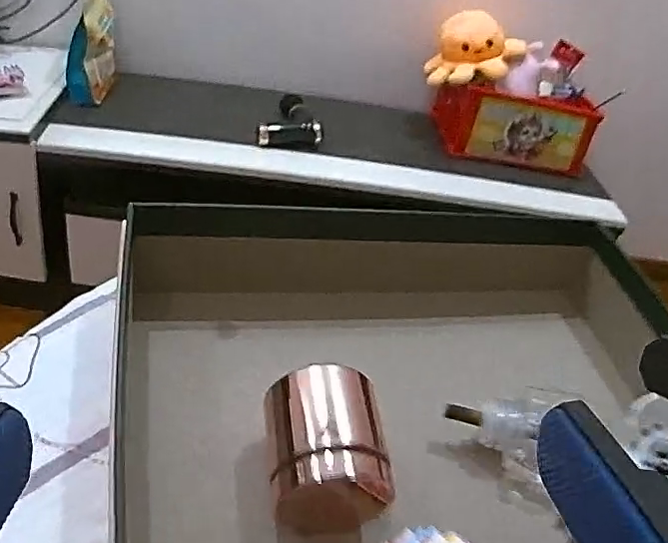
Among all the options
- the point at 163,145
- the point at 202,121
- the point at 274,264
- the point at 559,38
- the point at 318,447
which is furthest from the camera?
the point at 559,38

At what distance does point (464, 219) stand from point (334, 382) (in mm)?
146

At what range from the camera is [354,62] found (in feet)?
4.274

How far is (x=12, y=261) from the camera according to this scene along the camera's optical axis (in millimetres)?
1117

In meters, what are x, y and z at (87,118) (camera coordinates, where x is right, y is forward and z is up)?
(-0.463, 1.071, 0.287)

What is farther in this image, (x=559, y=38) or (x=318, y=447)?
(x=559, y=38)

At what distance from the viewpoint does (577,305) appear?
1.212 feet

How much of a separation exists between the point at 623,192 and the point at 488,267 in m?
1.436

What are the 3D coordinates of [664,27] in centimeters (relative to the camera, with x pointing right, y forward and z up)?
(83.6, 128.6, 58.3)

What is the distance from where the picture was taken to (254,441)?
25.6 cm

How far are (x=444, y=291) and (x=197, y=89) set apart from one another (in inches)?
41.14

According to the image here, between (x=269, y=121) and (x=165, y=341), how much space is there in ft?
3.149

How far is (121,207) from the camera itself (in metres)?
1.070

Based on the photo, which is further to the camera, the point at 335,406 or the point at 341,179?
the point at 341,179

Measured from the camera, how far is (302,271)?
32.0cm

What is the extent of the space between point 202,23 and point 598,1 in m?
0.911

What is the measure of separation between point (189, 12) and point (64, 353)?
111.5 cm

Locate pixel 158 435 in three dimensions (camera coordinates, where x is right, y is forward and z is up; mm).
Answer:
(-73, 246, -70)

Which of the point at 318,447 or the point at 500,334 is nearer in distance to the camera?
the point at 318,447

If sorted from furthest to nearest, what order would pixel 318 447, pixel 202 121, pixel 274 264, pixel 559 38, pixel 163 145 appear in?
1. pixel 559 38
2. pixel 202 121
3. pixel 163 145
4. pixel 274 264
5. pixel 318 447

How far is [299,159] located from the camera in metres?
1.086

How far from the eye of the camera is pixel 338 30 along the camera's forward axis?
1255mm

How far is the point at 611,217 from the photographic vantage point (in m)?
1.176
